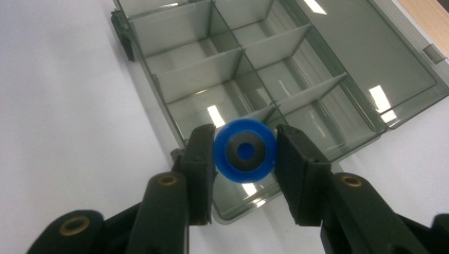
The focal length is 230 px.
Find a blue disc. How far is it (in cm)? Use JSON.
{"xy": [244, 130], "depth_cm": 8.7}
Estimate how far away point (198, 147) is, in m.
0.079
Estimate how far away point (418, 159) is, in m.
0.199
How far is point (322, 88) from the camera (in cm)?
16.6
